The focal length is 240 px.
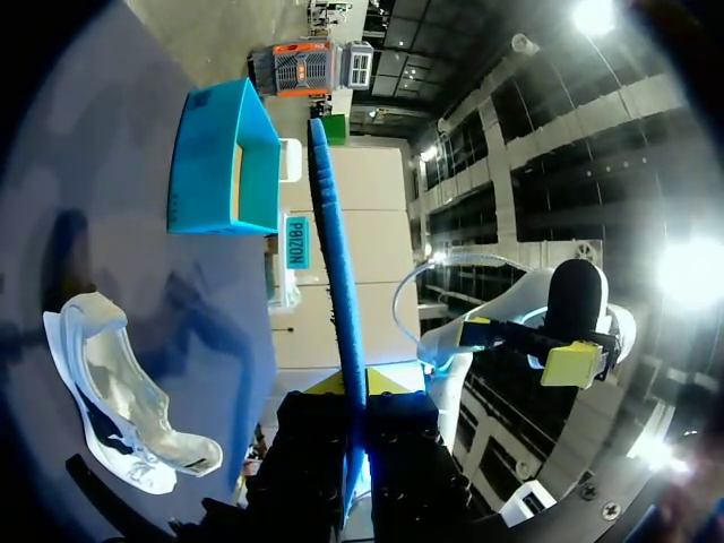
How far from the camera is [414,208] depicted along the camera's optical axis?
7.265 meters

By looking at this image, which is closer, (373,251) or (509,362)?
(373,251)

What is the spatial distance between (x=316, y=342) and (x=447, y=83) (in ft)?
25.166

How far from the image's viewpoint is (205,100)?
11.48 inches

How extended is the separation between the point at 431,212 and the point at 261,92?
5.875 metres

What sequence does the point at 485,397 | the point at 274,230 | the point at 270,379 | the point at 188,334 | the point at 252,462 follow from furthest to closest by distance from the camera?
the point at 485,397 > the point at 252,462 > the point at 270,379 > the point at 274,230 > the point at 188,334

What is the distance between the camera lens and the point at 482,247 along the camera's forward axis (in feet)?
16.749

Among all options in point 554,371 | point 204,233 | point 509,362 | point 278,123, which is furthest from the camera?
point 509,362

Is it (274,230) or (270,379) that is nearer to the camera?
(274,230)

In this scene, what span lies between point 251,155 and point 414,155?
7.949 meters

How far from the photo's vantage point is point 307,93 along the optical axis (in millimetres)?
2348

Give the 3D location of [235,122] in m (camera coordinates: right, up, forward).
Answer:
(-0.214, 0.267, 0.309)

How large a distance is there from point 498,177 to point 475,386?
502.6 cm

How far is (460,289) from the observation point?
19.874ft

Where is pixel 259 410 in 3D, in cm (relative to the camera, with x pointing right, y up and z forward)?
(-37.3, -49.3, 73.4)

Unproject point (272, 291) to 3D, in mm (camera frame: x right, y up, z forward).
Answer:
(-696, -112, 1806)

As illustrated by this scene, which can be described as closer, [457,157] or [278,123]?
[278,123]

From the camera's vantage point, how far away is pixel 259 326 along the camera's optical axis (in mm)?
884

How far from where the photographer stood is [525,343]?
18.3 centimetres

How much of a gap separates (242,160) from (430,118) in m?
8.177

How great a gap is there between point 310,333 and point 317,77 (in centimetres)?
293.5

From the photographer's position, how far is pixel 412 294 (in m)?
2.400

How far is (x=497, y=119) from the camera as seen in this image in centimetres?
390.7
